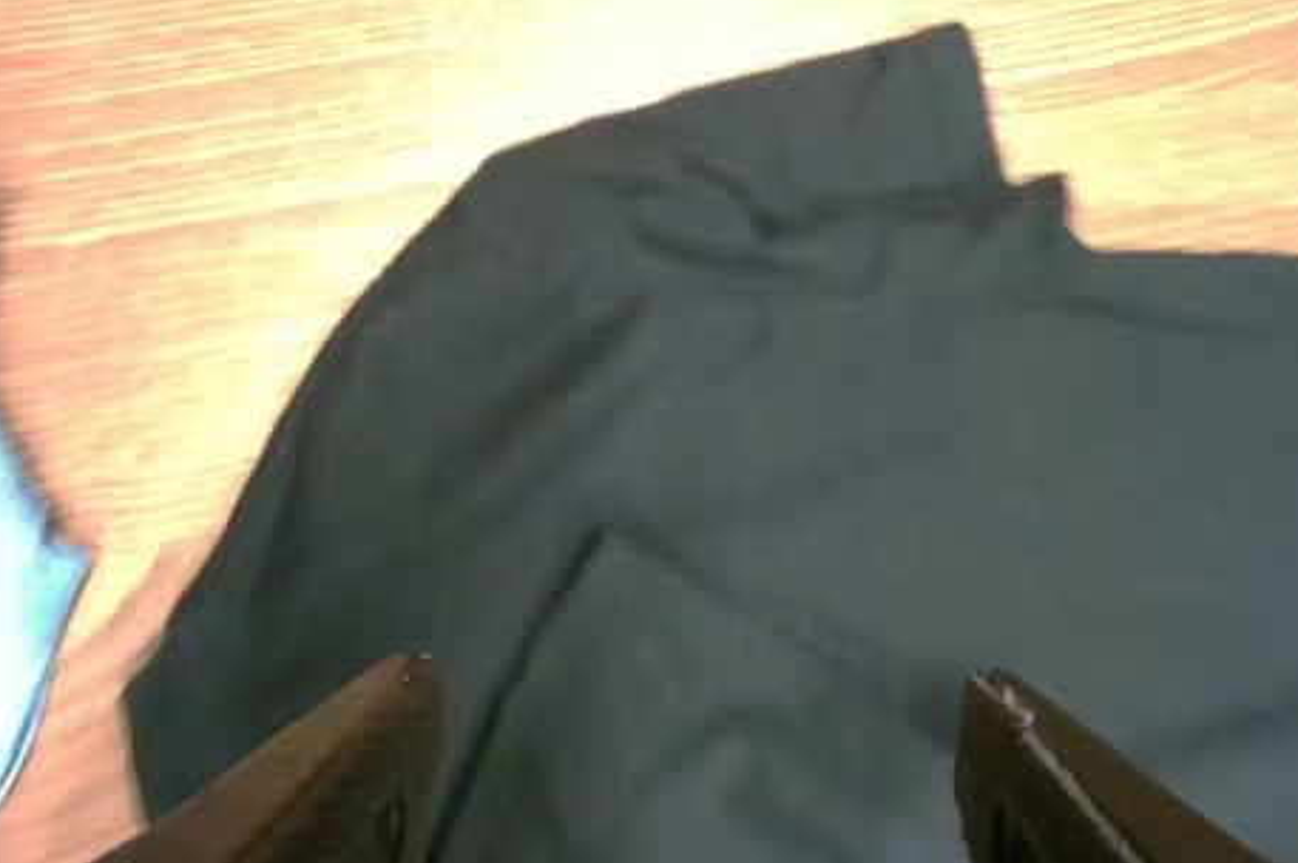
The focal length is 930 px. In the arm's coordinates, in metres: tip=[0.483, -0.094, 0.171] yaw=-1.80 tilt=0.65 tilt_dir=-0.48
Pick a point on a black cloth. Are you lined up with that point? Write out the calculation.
Black cloth: at (756, 444)
Where the gripper would land if lowered straight down: (590, 596)
Gap right in the picture ≈ 0.050 m
Gap up in the picture ≈ 0.046 m
Picture right, in the arm's axes = (cos(yaw), sin(yaw)) = (cos(-1.80), sin(-1.80)) = (-0.227, -0.974)
Picture up, in the arm's axes = (-sin(yaw), cos(yaw)) = (0.974, -0.227)
Move = gap right × picture right + gap up × picture up = 0.050 × (-0.227, -0.974) + 0.046 × (0.974, -0.227) = (0.033, -0.059) m
Target = tip + move = (0.483, -0.094) + (0.033, -0.059) = (0.516, -0.153) m
Length of the move = √(0.033² + (-0.059)²) = 0.068 m
Lined up (within 0.02 m)? 0.068 ≥ 0.02, so no
